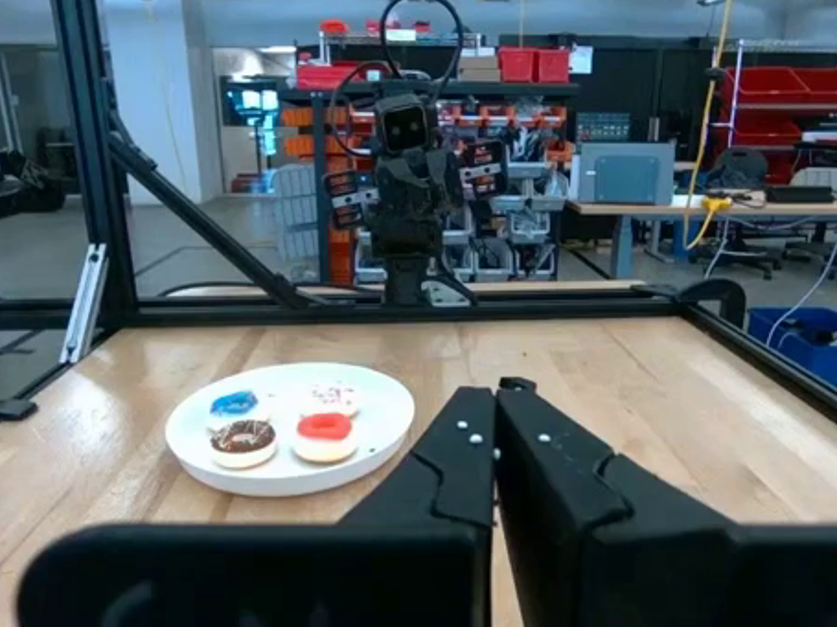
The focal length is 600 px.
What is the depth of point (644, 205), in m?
2.363
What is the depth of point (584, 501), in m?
0.063
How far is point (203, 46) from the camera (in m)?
4.929
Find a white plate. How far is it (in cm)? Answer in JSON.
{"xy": [286, 477], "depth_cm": 39.4}
